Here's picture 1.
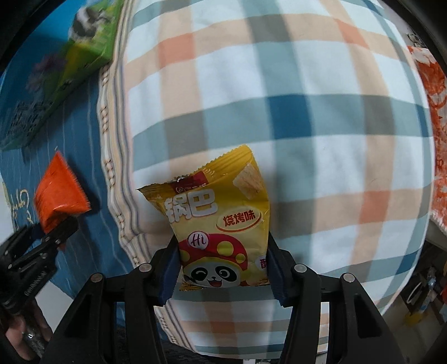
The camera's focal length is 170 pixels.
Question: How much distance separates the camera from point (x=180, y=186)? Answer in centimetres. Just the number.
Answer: 9.3

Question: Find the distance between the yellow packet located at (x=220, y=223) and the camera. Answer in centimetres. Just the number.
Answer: 9.2

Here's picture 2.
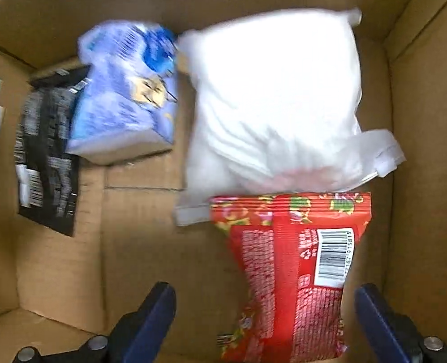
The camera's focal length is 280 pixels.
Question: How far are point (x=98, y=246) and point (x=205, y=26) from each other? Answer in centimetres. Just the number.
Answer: 19.9

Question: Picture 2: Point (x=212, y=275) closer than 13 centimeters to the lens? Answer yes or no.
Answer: no

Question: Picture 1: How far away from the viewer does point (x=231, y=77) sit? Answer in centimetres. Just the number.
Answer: 9.7

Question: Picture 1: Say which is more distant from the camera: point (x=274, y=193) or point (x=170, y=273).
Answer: point (x=274, y=193)

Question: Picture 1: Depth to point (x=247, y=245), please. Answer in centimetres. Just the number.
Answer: 9.1

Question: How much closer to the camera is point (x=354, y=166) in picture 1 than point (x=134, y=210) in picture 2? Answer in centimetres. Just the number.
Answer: 11.7

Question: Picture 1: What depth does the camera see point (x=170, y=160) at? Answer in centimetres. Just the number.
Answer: 11.8

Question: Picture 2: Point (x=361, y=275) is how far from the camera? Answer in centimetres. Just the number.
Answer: 18.2

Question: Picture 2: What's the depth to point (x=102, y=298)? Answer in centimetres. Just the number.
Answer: 20.6

